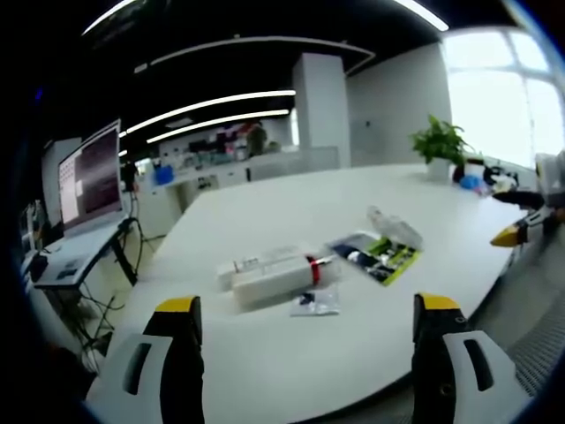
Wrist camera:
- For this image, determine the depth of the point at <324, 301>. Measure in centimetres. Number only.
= 24.3
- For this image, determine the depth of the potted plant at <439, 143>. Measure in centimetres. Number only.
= 73.3
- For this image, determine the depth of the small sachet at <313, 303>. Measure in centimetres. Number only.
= 24.2
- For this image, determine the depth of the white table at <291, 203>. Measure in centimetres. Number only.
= 65.4
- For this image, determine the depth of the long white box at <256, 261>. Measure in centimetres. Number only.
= 30.4
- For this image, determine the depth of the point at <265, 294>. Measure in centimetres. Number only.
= 25.0
